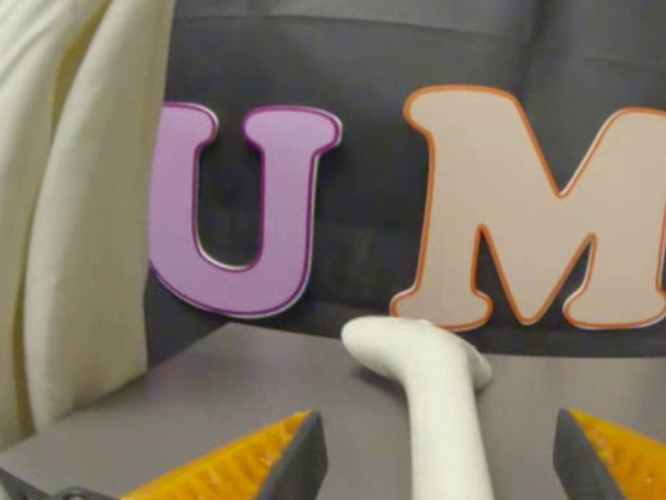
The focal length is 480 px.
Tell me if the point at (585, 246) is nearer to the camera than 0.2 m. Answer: No.
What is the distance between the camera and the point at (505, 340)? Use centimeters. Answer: About 52 cm.
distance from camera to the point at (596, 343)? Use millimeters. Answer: About 501 mm.
